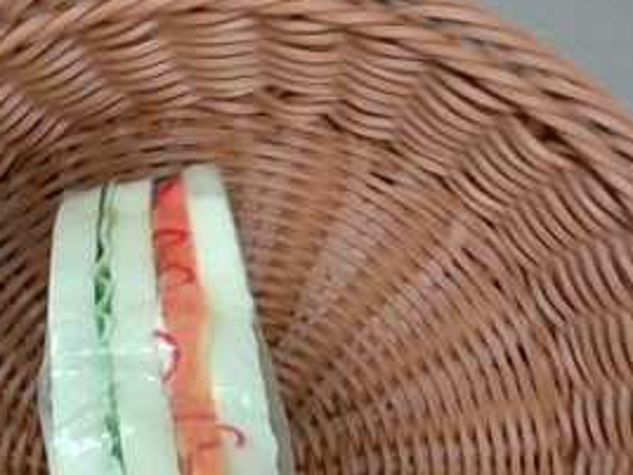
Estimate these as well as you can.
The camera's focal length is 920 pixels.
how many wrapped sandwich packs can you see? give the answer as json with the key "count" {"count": 1}
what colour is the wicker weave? reddish brown
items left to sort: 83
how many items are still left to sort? there are 83 items left to sort.
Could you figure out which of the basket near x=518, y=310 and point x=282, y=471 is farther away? It's the basket near x=518, y=310.
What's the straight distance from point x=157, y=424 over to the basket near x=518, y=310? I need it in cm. That's roughly 12.8 cm.
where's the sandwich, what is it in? the sandwich is in the wicker basket.
